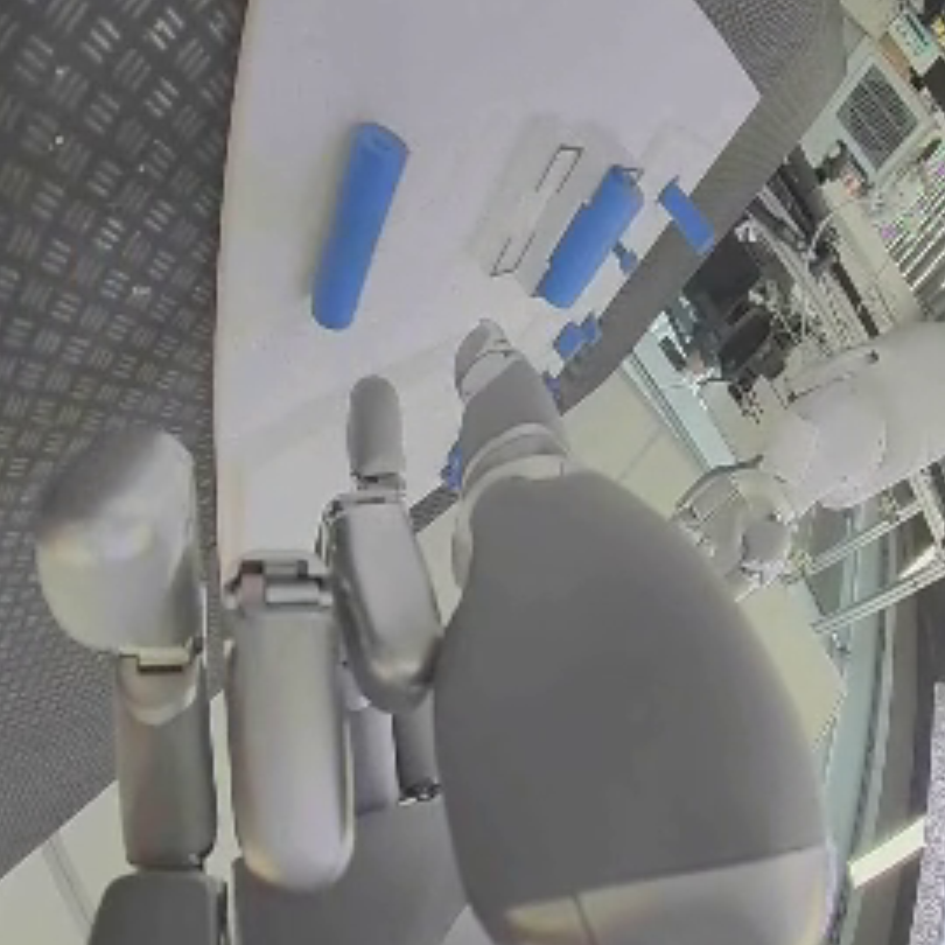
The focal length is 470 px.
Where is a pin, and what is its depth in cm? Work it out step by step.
Location: (362, 222)
Opposite edges: (332, 325), (382, 129)
Size in the image = sqrt((382 - 332)^2 + (325 - 129)^2) = 202 px
Actual size ≈ 4.8 cm
Distance = focal length * actual size / size in the image = 470 * 4.8 / 202 = 11.2 cm
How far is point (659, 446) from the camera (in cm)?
145.7
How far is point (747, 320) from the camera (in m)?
1.562
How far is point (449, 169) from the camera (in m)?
0.137
